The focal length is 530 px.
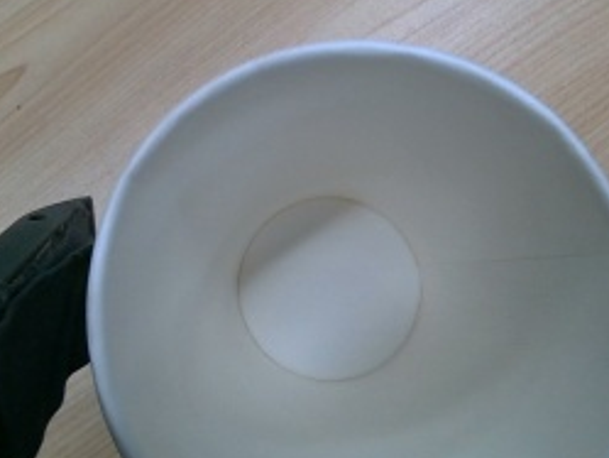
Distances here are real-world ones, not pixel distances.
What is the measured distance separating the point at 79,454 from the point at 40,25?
136 millimetres

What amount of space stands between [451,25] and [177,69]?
9.0 cm

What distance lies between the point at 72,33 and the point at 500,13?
0.140m

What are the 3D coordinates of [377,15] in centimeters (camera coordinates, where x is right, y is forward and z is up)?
(2.4, 17.4, 7.0)

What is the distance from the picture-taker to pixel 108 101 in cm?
16.6

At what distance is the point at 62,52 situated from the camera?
167 mm

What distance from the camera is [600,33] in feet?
0.582

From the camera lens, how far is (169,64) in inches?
6.63

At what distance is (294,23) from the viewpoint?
0.565ft

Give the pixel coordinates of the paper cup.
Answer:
[365, 280]

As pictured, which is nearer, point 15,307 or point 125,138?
point 15,307

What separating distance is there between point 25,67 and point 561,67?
6.83 inches

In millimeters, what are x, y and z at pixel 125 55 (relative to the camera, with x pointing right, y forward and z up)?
(-58, 168, 57)

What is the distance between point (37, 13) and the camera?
0.168 meters

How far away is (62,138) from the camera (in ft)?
0.537

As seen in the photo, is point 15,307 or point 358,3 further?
point 358,3

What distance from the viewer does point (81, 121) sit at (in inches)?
6.48
